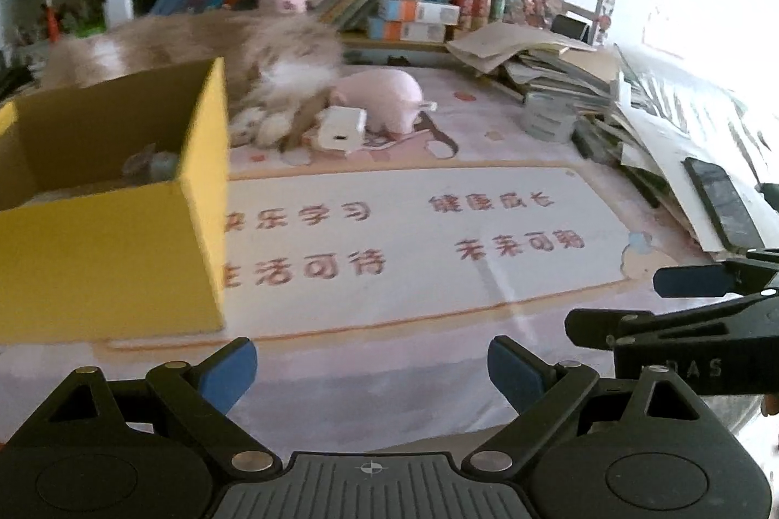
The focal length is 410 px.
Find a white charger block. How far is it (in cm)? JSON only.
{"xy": [341, 130], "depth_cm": 40.3}
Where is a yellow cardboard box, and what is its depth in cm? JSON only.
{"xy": [83, 259], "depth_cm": 18.5}
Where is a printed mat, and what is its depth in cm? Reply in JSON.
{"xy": [399, 242], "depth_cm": 33.9}
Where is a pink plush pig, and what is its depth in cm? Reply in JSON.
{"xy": [380, 99], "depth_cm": 44.4}
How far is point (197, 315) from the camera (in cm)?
24.1
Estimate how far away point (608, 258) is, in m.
0.348
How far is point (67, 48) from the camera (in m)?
0.356
